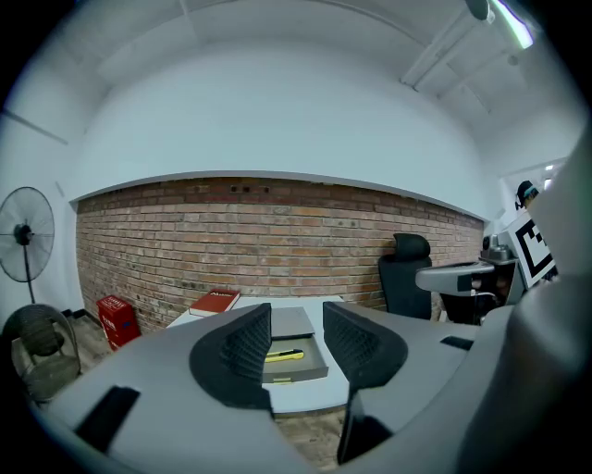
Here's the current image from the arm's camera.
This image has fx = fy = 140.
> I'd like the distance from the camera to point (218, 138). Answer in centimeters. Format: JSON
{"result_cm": 57.7}
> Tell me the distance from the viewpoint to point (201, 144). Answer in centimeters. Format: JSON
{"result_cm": 56.7}
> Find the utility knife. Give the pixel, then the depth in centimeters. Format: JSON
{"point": [284, 354], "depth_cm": 33.4}
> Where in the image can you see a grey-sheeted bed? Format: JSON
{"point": null}
